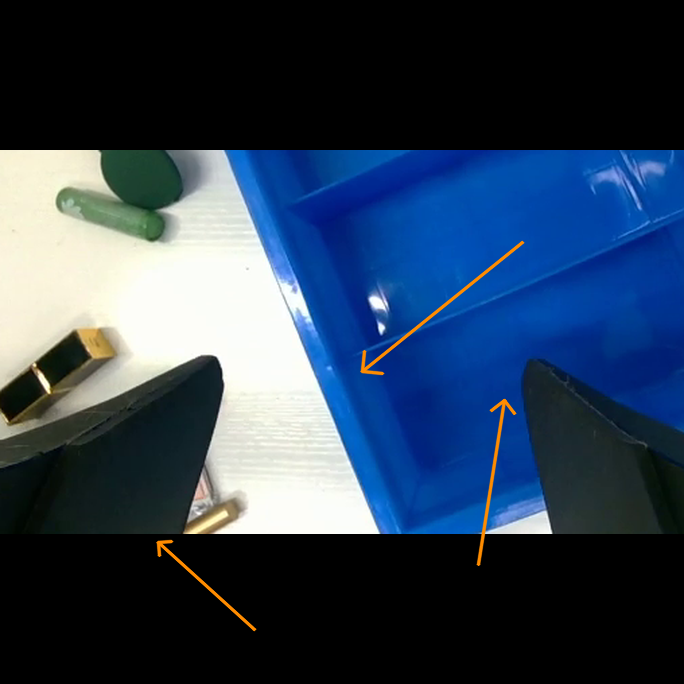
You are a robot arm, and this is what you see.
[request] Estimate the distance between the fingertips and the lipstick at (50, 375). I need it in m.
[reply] 0.274 metres.
